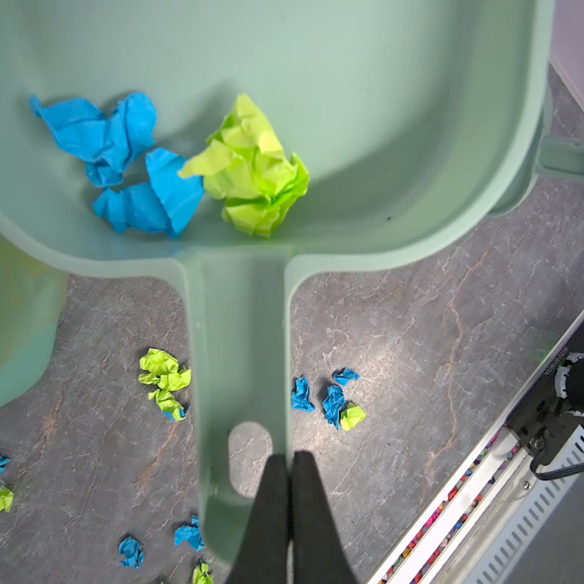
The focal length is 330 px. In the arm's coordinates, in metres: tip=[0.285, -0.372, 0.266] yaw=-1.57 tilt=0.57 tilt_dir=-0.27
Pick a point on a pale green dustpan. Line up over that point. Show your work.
Pale green dustpan: pixel (366, 127)
Where the gripper would land: (238, 361)
Error right in the picture ~ 0.031 m
Error up in the picture ~ 0.104 m
Picture right, in the arm's axes = (cos(yaw), sin(yaw)) = (cos(-1.57), sin(-1.57)) = (0.001, -1.000)
Picture up, in the arm's axes = (-sin(yaw), cos(yaw)) = (1.000, 0.001)
Move = error right * picture right + error up * picture up = 0.031 * (0.001, -1.000) + 0.104 * (1.000, 0.001) = (0.104, -0.031) m
Goal = tip + move = (0.285, -0.372) + (0.104, -0.031) = (0.389, -0.403) m
Distance to move = sqrt(0.104**2 + (-0.031)**2) = 0.109 m
Already lined up (within 0.02 m)? 0.109 >= 0.02, so no
